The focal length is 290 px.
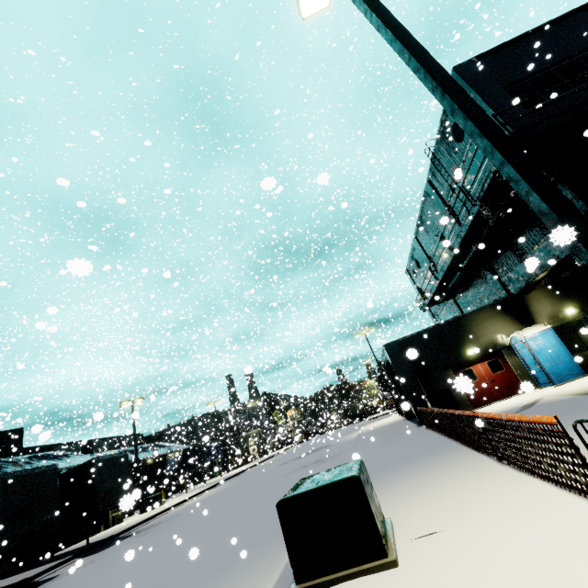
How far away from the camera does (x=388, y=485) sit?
7.40 m

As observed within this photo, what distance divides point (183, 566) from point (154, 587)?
952 mm

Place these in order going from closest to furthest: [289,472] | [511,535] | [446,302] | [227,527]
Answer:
[511,535], [227,527], [289,472], [446,302]

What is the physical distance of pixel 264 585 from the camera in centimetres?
516

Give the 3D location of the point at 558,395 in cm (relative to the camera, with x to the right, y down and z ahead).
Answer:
(1072, 412, 1193)

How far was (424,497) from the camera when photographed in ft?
18.7

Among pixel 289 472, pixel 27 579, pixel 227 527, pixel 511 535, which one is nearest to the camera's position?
pixel 511 535

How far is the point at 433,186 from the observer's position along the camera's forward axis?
845 inches

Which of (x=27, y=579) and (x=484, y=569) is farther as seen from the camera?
(x=27, y=579)

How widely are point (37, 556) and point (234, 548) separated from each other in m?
31.3

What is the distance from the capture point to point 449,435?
34.3 ft

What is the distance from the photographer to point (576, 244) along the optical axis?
249 centimetres

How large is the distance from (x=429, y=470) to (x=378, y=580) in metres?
4.58

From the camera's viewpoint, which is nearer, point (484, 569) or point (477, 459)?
point (484, 569)

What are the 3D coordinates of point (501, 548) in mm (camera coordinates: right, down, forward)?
(2336, 2874, 3314)

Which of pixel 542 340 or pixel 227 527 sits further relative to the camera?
pixel 542 340

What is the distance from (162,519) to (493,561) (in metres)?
23.0

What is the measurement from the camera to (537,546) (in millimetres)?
3145

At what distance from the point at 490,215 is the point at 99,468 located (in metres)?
25.1

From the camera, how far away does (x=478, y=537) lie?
369 cm

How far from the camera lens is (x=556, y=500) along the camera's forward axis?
3924 mm

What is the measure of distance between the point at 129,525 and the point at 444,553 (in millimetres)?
24495

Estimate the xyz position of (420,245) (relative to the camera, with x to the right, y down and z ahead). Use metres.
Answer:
(12.27, -4.68, 28.55)
